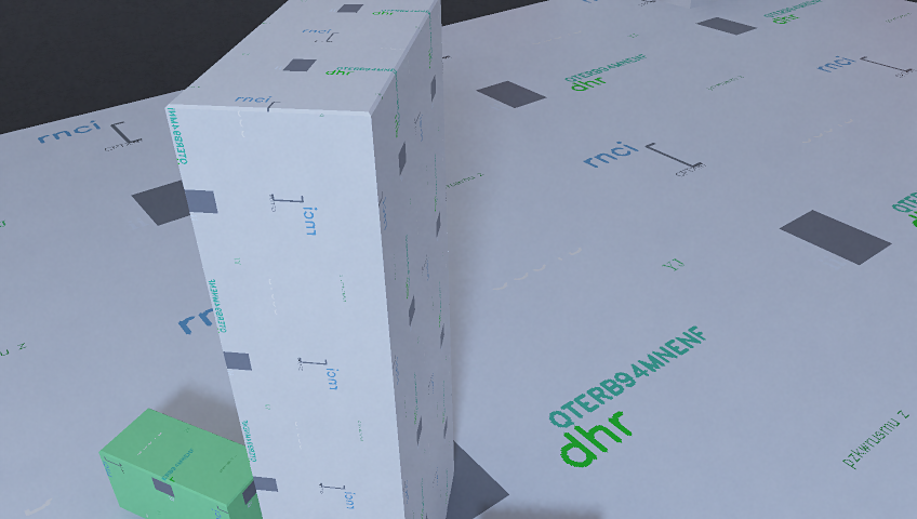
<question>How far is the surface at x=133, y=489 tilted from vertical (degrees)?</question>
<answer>approximately 0 degrees</answer>
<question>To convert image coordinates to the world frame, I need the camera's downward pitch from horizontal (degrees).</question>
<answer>approximately 33 degrees</answer>
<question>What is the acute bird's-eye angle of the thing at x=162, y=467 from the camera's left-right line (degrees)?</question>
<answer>approximately 26 degrees</answer>
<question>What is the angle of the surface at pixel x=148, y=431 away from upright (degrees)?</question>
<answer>approximately 90 degrees</answer>
